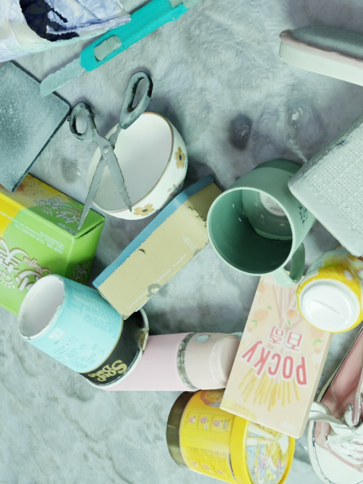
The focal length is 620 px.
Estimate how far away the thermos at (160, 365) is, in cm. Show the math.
Opposite edges: (97, 386), (226, 386)
Actual span across the view ≈ 15.2 cm
Span in pixels = 226 − 97 = 129 px
Distance from the camera = focal length × actual span / span in pixels = 620 × 15.2 / 129 = 73.1 cm
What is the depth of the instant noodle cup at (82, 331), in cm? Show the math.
Opposite edges: (22, 300), (139, 358)
Actual span across the view ≈ 14.8 cm
Span in pixels = √((139 − 22)² + (358 − 300)²) = 131 px
Distance from the camera = focal length × actual span / span in pixels = 620 × 14.8 / 131 = 70.0 cm
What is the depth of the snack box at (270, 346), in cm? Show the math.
Opposite edges: (295, 286), (253, 422)
Actual span across the view ≈ 14.5 cm
Span in pixels = √((295 − 253)² + (422 − 286)²) = 142 px
Distance from the camera = focal length × actual span / span in pixels = 620 × 14.5 / 142 = 63.3 cm
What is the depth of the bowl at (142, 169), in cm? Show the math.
Opposite edges: (162, 115), (119, 219)
Actual span across the view ≈ 11.6 cm
Span in pixels = √((162 − 119)² + (219 − 115)²) = 113 px
Distance from the camera = focal length × actual span / span in pixels = 620 × 11.6 / 113 = 63.6 cm
